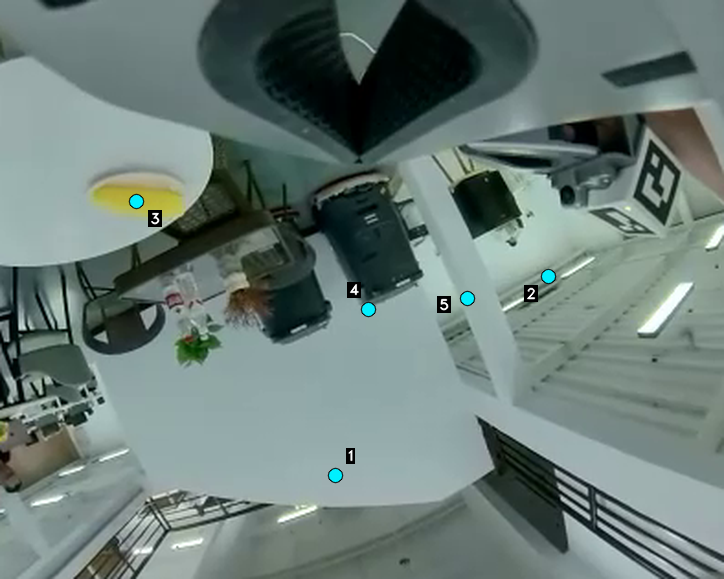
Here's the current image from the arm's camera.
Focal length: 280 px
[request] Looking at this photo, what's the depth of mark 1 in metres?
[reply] 2.74 metres
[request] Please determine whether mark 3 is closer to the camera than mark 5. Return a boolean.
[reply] True
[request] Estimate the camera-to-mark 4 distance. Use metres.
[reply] 2.90 metres
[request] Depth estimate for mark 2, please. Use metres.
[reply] 4.67 metres
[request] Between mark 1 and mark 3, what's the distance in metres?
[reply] 3.24 metres
